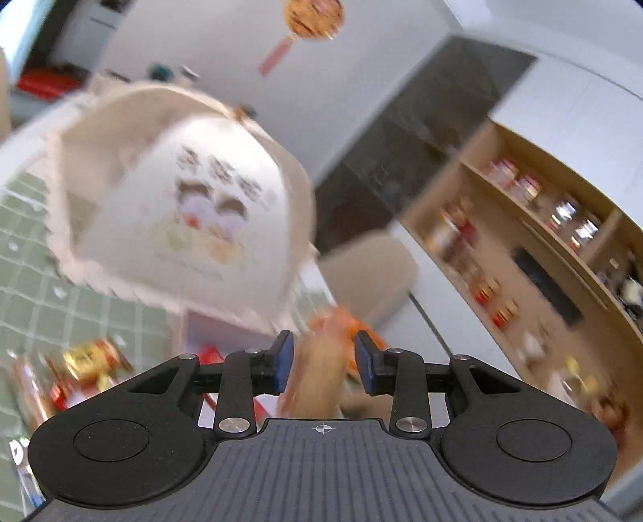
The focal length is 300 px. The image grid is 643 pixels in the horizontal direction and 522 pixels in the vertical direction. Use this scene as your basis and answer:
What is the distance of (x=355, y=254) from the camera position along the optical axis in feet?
4.993

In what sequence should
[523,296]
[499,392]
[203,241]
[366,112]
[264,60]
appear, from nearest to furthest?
[499,392] → [203,241] → [523,296] → [264,60] → [366,112]

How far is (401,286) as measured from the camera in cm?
135.8

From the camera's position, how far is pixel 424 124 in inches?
67.05

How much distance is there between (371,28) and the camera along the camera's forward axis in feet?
5.113

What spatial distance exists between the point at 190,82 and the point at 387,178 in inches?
50.79

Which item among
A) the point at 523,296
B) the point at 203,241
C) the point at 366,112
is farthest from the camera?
the point at 366,112

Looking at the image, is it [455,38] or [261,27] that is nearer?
[261,27]

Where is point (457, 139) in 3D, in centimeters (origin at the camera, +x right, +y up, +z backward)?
(78.3, 72.9, -150.6)

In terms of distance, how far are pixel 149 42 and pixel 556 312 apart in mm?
2592

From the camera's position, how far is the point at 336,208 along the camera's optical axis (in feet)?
6.686

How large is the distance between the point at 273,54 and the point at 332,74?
1.429 ft

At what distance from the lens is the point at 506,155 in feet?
4.754

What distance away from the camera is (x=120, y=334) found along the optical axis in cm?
31.6

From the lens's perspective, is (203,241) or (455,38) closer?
(203,241)

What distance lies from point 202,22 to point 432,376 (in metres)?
1.980

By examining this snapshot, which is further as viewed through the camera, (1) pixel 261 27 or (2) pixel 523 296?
(1) pixel 261 27

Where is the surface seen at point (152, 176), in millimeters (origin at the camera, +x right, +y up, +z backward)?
(-248, 131, -374)

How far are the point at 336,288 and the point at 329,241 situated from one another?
581 millimetres

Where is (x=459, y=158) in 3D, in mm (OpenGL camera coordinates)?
(730, 577, -1418)

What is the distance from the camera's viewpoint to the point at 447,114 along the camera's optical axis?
1604 mm

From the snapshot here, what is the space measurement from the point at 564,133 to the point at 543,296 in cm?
82.3

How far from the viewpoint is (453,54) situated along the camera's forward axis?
5.448ft
